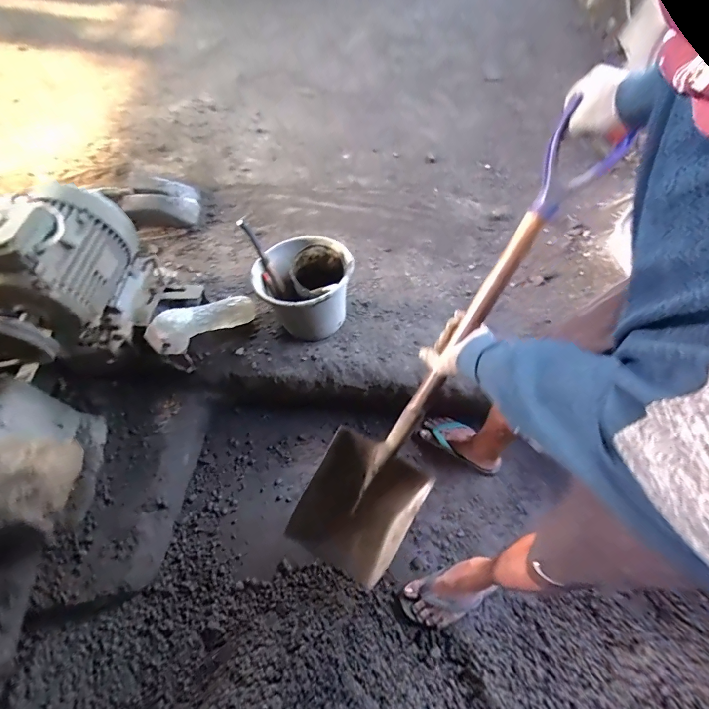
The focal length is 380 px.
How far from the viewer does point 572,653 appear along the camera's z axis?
0.851 meters

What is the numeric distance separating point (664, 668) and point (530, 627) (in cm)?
24.8

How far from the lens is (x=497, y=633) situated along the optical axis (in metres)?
0.900

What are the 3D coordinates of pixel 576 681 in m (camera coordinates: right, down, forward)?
(0.464, 0.684, 0.805)

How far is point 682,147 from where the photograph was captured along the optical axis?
0.176 meters

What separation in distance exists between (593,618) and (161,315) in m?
1.267

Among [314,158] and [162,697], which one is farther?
[314,158]

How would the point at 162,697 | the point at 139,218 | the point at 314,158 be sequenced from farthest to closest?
the point at 314,158 > the point at 139,218 > the point at 162,697

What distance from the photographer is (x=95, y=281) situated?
82.2 cm

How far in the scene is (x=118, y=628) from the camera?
874mm

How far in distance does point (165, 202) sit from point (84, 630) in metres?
1.255

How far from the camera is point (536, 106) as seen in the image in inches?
69.68

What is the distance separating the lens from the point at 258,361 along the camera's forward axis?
1.058m

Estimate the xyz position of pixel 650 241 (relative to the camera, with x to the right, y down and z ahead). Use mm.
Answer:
(154, -59, 200)

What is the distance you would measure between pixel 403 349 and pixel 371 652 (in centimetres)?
72.0

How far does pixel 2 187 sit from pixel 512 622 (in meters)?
2.118

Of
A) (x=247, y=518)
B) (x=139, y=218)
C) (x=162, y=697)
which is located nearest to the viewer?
(x=162, y=697)

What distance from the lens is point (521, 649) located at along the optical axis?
0.870 meters

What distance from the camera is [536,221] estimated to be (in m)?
0.622

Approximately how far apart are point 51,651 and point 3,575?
2.696 ft

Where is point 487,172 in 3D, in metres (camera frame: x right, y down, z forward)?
(0.533, -0.729, 1.542)

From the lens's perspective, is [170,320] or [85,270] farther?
[170,320]

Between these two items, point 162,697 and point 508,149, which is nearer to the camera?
point 162,697
